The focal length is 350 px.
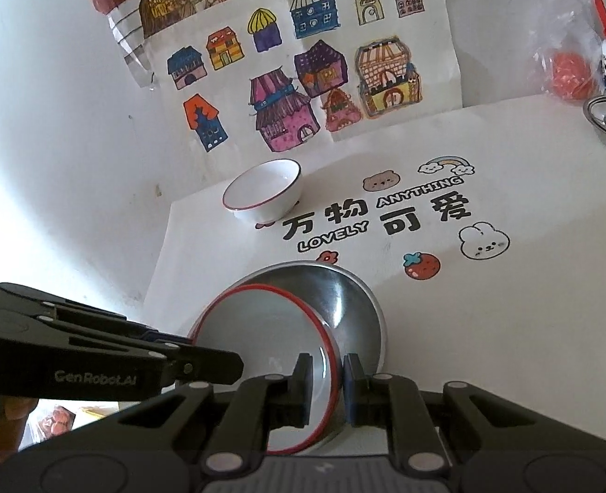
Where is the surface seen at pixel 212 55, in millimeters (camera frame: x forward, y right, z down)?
(370, -114, -237)

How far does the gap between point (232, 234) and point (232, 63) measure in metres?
0.215

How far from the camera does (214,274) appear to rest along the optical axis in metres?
0.333

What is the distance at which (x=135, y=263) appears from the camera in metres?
0.577

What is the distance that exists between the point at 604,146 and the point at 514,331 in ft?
0.900

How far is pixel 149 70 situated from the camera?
1.219 ft

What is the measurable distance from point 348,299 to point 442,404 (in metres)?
0.100

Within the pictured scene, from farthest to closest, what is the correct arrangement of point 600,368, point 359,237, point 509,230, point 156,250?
point 156,250 > point 359,237 > point 509,230 > point 600,368

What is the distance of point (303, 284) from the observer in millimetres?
193

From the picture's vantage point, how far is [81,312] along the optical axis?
0.544 feet

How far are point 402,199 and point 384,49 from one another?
0.215m

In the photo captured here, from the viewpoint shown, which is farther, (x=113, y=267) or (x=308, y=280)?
(x=113, y=267)

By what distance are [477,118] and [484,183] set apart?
15.2 cm

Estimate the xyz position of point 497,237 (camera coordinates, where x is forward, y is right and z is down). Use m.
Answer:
(0.236, 0.150, -0.010)

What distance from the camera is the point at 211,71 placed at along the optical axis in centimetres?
38.3

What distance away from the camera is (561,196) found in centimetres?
23.9

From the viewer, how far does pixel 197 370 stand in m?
0.156

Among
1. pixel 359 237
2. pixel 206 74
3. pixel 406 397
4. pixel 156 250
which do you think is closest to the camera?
pixel 406 397

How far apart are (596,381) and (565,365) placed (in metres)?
0.023

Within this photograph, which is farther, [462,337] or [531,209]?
[531,209]

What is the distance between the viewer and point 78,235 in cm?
52.8

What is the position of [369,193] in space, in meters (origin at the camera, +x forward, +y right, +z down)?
(0.336, 0.065, -0.053)

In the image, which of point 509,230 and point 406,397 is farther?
point 509,230
